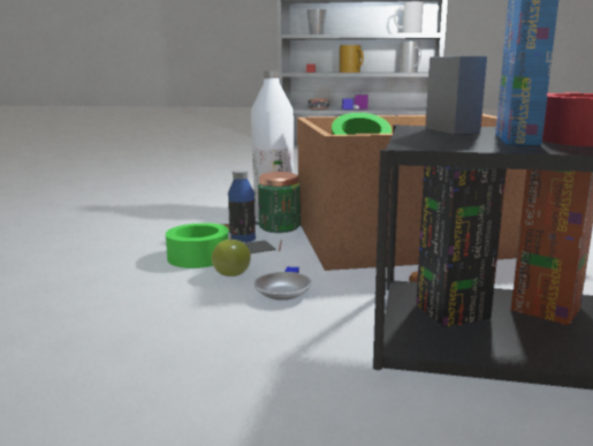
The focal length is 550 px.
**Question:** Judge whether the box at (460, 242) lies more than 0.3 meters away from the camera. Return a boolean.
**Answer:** true

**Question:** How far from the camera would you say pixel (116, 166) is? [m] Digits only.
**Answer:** 1.829

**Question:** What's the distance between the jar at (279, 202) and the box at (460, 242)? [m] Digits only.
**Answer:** 0.493

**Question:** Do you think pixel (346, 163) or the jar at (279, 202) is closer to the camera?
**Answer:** pixel (346, 163)

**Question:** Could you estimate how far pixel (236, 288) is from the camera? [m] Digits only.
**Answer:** 0.835

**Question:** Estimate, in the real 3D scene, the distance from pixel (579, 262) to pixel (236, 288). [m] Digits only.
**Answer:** 0.472

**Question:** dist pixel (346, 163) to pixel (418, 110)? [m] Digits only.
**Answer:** 1.352

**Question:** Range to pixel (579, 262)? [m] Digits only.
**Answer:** 0.657

